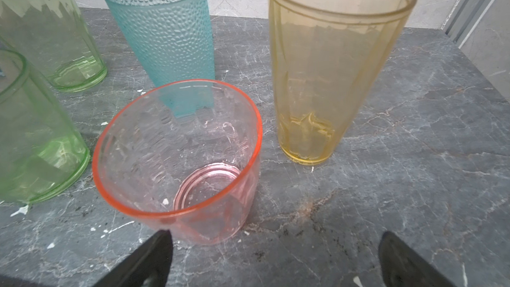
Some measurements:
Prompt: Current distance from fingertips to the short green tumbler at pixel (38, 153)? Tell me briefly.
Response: 0.184 m, roughly.

